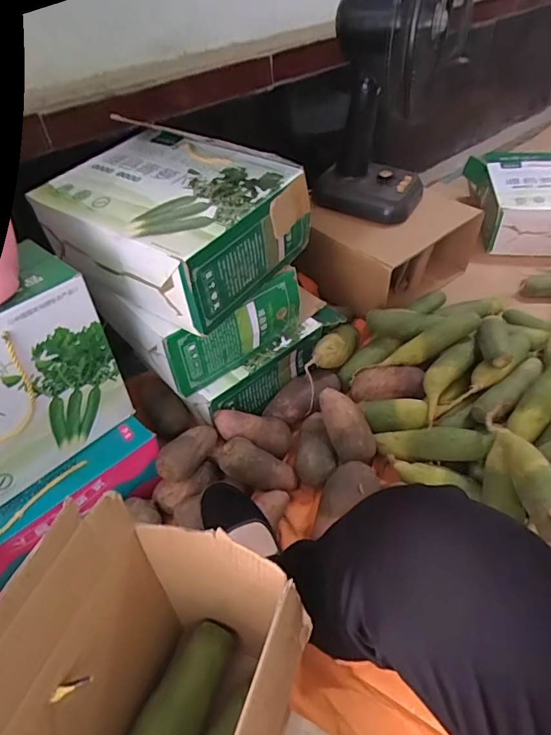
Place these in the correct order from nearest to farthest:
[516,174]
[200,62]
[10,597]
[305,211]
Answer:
[10,597] < [305,211] < [200,62] < [516,174]

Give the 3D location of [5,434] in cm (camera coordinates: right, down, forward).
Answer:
(-35.2, 8.8, 60.2)

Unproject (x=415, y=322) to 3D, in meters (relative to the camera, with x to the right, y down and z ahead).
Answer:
(0.289, -0.093, 0.956)

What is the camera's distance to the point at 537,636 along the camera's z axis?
278mm

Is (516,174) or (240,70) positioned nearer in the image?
(240,70)

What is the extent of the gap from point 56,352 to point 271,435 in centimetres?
37.7

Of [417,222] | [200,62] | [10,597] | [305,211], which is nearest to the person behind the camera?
[10,597]

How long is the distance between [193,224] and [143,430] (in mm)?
326

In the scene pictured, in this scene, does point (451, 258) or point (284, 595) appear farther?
point (451, 258)

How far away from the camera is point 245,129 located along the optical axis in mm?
1127

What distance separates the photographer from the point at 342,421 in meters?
0.796

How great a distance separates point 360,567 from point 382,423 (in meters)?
0.561

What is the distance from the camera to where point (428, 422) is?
2.773ft

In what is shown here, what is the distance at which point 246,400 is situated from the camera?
2.835 feet

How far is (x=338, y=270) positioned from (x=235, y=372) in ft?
1.519

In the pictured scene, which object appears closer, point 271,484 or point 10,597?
point 10,597

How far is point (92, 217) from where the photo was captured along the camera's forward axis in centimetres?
66.0

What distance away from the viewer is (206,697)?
450mm

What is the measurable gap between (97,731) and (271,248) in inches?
23.94

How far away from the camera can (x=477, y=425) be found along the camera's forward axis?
2.693ft

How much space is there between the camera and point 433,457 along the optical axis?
2.551 ft

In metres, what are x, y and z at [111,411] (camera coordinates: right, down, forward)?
(-0.256, 0.068, 0.724)

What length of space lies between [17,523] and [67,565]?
41.6 centimetres
